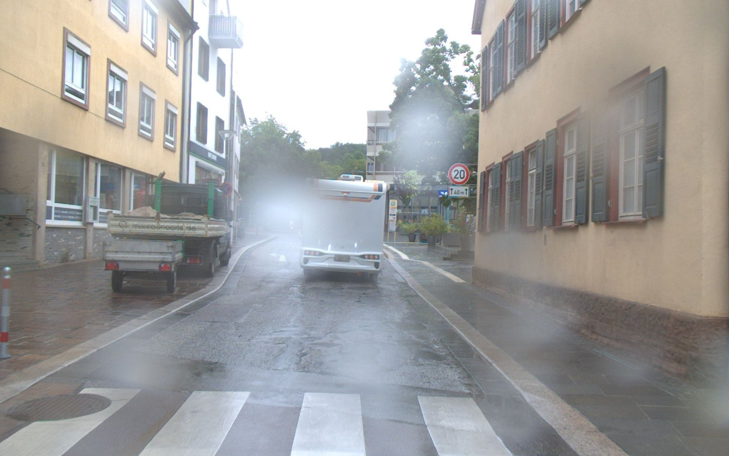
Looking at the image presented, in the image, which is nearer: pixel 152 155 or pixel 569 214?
pixel 569 214

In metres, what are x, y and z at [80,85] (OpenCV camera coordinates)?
(-8.77, -4.19, 19.90)

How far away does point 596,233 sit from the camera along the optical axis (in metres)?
8.88

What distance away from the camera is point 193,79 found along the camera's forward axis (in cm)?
3081

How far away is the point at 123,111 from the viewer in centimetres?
2283

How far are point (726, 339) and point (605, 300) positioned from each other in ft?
7.73

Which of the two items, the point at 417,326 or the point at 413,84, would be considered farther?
the point at 413,84

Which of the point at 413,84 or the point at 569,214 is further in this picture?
the point at 413,84

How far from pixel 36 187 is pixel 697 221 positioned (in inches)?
640

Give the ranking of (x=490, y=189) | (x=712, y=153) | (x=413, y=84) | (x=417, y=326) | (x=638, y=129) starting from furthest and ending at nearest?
(x=413, y=84) → (x=490, y=189) → (x=417, y=326) → (x=638, y=129) → (x=712, y=153)

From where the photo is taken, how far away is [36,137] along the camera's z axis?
16767mm

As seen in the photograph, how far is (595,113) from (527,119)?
3.94 meters

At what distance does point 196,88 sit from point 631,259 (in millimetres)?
27148

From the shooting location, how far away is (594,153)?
29.7ft

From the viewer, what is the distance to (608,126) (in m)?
8.50

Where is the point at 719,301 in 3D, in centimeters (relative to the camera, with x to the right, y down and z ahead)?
(334, 66, 607)

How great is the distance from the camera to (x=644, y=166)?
7.84m

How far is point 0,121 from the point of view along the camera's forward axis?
15139mm

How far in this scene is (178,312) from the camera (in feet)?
34.3

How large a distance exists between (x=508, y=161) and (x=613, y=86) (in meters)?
6.27

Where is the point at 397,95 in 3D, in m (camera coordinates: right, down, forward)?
(1.28, -4.87, 24.92)

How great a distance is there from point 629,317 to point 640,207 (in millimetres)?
1274

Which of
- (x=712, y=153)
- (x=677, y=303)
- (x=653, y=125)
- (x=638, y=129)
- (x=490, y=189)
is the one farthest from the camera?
(x=490, y=189)
